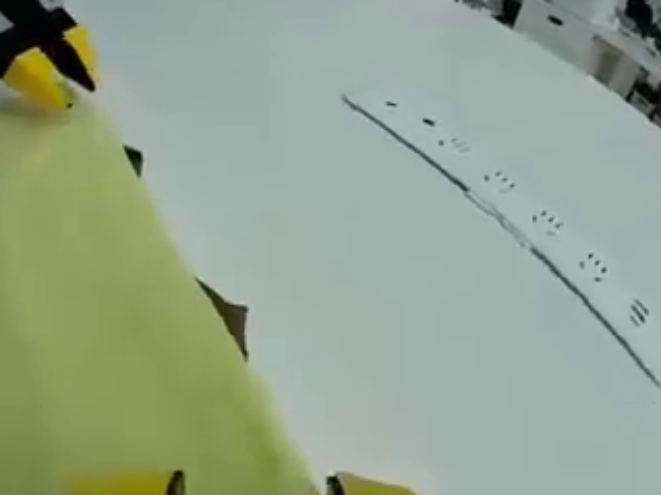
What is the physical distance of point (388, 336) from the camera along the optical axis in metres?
0.174

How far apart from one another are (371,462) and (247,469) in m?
0.042

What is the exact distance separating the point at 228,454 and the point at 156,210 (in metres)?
0.120

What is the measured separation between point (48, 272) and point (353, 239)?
139 mm

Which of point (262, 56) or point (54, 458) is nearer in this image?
point (54, 458)

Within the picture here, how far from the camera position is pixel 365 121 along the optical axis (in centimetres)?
29.8

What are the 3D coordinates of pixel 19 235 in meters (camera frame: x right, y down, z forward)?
(-0.140, -0.007, 0.163)

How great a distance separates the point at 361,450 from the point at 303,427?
0.022 m

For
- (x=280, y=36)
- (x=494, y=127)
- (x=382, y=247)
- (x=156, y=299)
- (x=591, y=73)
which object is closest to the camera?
(x=156, y=299)

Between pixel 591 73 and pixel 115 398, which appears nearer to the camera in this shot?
pixel 115 398

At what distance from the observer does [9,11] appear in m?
0.200

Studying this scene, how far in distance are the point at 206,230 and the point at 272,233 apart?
0.030m

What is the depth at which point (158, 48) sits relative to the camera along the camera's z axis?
33.4 cm

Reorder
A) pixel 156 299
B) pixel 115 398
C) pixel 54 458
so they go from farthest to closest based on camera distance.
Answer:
pixel 156 299
pixel 115 398
pixel 54 458

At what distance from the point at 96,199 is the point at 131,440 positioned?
0.122 metres

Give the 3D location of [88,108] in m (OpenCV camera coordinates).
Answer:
(-0.156, -0.095, 0.246)

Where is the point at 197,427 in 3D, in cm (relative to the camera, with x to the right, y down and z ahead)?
(-4.1, 5.8, 12.7)

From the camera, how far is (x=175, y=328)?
5.97 inches

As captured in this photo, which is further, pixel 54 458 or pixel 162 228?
pixel 162 228

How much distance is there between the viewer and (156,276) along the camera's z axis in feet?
0.545

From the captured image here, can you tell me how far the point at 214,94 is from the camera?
28.5 cm

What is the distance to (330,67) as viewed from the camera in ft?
1.179

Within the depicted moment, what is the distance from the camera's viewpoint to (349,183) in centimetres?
24.0
